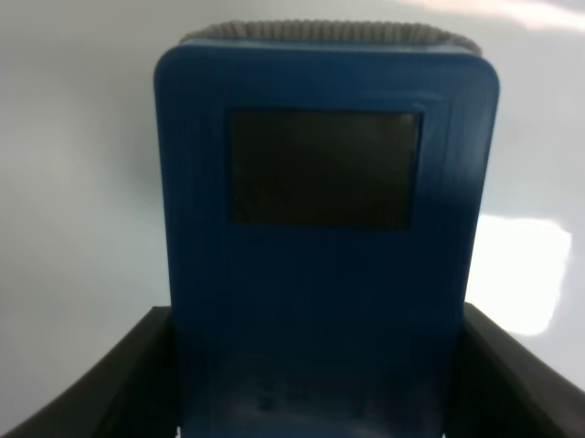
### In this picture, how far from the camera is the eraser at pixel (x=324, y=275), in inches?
4.1 inches

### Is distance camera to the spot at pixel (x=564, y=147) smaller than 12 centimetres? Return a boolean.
False

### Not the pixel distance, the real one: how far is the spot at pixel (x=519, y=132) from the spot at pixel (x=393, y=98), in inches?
5.8 inches

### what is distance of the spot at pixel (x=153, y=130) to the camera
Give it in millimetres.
223 millimetres

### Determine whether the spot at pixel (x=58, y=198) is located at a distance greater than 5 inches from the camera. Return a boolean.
True

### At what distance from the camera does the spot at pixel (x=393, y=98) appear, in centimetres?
9.5 centimetres

